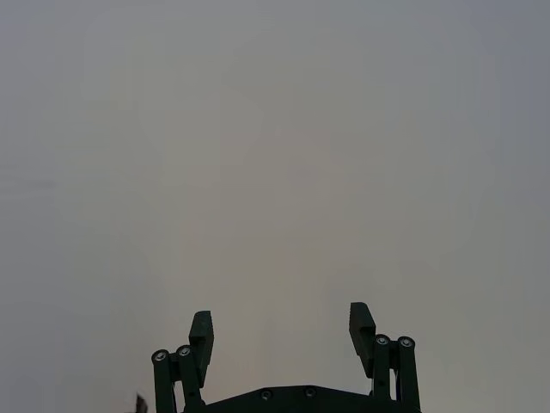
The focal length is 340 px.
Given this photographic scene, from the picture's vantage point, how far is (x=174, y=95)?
32.6 cm

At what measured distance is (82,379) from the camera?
0.422 meters

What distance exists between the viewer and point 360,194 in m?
0.309

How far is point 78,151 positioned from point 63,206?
6.8 centimetres

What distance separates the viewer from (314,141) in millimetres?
308

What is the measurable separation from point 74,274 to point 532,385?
0.488m

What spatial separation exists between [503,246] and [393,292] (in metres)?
0.102

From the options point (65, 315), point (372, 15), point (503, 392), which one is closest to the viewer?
point (372, 15)

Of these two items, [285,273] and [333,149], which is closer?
[333,149]

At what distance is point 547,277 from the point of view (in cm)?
29.0

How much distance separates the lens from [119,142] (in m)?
0.348

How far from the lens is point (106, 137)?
0.350m

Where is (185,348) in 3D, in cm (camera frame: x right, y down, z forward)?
(-3.6, 5.7, 13.6)

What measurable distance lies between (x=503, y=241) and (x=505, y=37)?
0.544 ft

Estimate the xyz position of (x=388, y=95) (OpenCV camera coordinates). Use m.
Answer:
(0.098, -0.095, 0.287)

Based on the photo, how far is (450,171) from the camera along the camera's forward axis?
0.949 feet

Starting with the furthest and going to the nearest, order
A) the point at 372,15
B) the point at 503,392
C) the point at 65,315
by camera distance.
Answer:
the point at 65,315 → the point at 503,392 → the point at 372,15

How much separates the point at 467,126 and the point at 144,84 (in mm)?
296

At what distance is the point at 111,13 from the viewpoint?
0.322 meters

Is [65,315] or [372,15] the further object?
[65,315]

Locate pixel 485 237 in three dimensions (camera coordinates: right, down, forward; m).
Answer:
(0.186, 0.026, 0.294)

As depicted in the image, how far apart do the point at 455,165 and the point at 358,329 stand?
20.6 centimetres

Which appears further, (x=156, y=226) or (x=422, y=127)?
(x=156, y=226)
